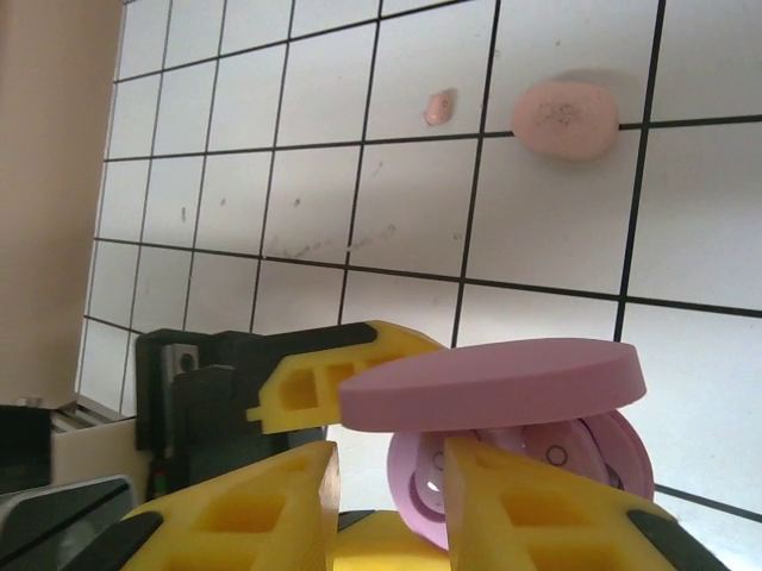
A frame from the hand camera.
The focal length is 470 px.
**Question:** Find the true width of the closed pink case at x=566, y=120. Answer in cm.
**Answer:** About 5.9 centimeters.

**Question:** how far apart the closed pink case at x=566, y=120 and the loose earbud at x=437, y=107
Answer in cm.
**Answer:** About 9.7 centimeters, straight-line.

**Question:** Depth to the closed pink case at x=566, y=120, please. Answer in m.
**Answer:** Estimated at 0.265 meters.

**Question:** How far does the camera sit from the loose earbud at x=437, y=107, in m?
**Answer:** 0.329 meters, roughly.

